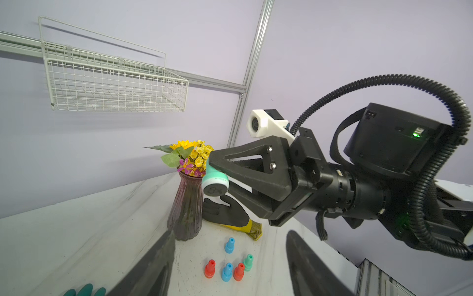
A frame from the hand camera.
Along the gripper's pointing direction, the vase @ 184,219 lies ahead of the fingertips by 10.2 in.
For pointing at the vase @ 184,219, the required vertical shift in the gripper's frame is down.
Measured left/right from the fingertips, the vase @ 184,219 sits 5.2 in to the left.
